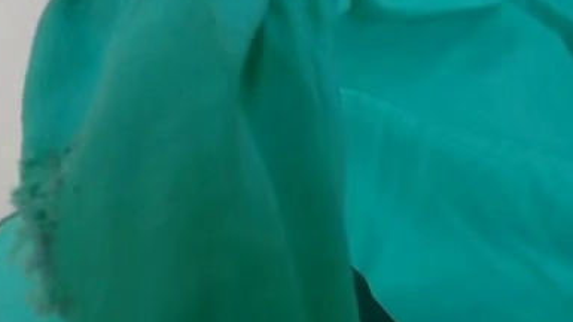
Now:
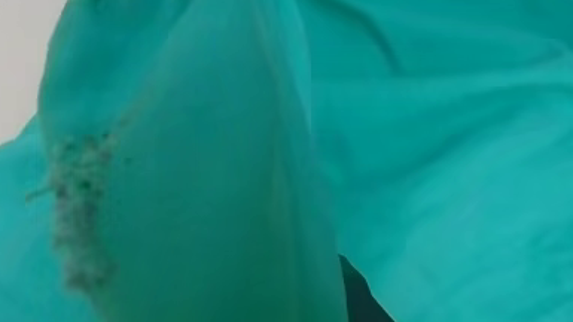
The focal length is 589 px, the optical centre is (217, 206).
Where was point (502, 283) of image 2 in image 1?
out of view
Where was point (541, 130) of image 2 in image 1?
out of view
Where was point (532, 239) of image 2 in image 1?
out of view
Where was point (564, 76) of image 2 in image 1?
out of view
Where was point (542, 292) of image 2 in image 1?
out of view
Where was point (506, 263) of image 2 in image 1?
out of view
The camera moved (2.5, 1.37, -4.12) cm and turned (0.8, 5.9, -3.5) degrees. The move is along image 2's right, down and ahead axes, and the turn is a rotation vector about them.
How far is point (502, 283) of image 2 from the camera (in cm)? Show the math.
In image 1: out of view, so can't triangulate
Estimated depth ~ 18.2 cm
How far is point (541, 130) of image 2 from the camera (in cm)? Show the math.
In image 1: out of view, so can't triangulate
Estimated depth ~ 18.7 cm
